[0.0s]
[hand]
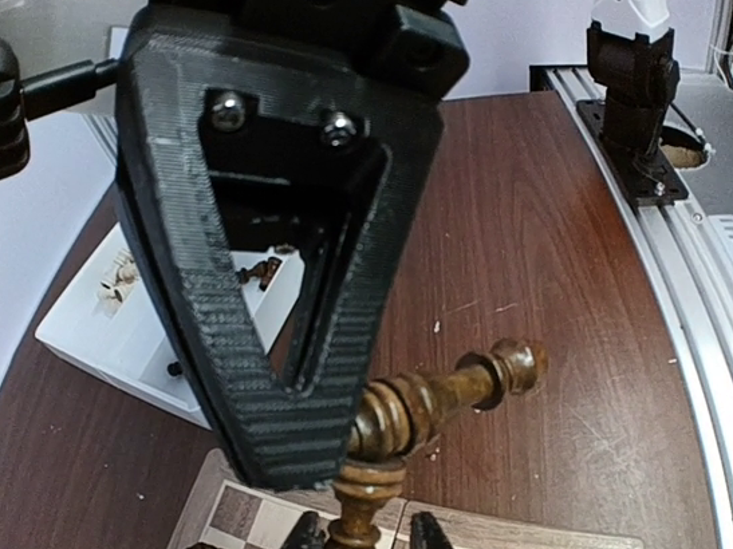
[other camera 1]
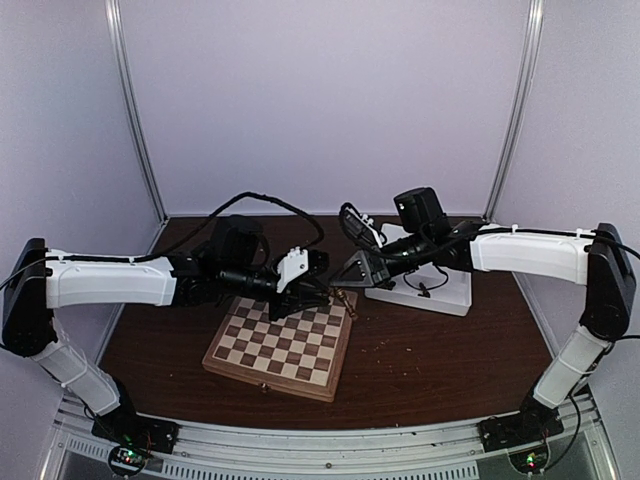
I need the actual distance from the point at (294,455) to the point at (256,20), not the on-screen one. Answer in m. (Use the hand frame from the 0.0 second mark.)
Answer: Estimated: 0.078 m.
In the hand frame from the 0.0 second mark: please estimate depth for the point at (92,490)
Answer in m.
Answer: Looks like 0.306 m.
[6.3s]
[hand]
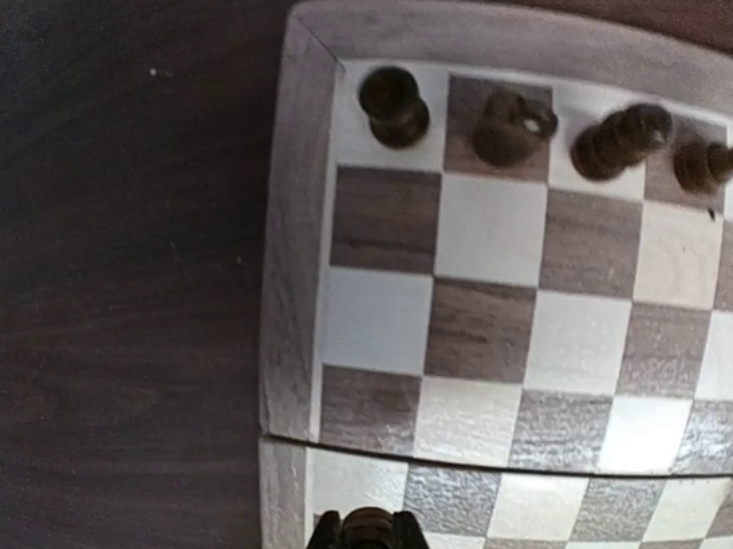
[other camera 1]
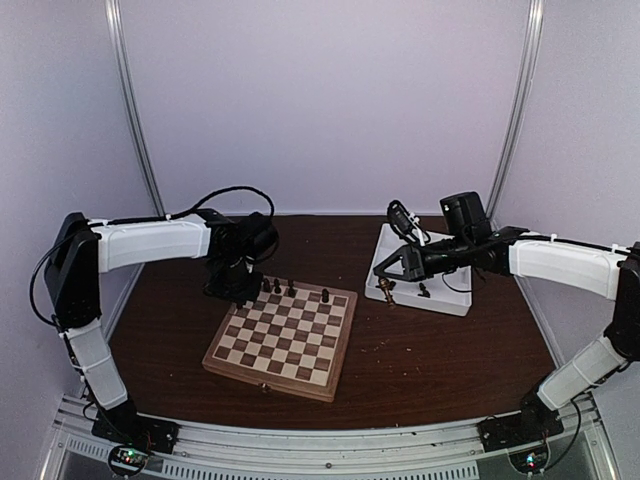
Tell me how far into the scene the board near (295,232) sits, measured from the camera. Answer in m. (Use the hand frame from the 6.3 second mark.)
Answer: Close to 0.134 m.
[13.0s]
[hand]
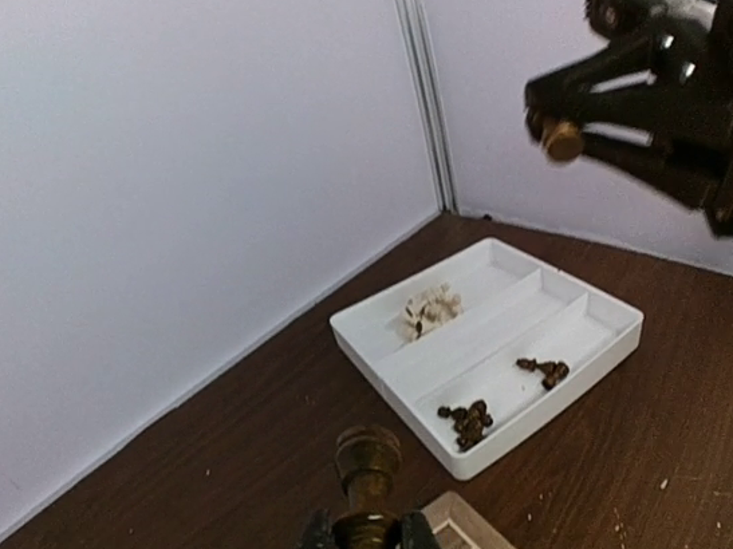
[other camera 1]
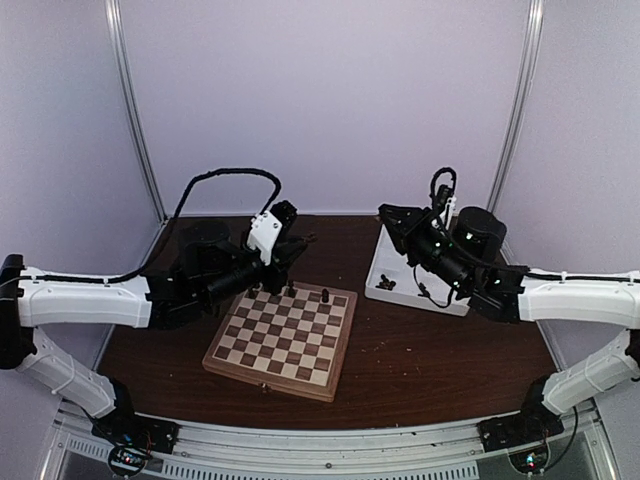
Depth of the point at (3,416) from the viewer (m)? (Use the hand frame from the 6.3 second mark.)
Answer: About 0.205 m from the camera.
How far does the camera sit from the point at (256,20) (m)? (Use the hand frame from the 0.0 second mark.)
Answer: It's 0.075 m away.
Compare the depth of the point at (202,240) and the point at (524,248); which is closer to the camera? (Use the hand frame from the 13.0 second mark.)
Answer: It looks like the point at (202,240) is nearer.
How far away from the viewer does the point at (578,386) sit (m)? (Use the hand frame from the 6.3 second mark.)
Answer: The depth is 0.124 m.
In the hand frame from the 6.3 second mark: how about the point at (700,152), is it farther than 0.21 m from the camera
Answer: no
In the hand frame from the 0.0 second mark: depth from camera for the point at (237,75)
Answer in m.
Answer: Close to 0.071 m.
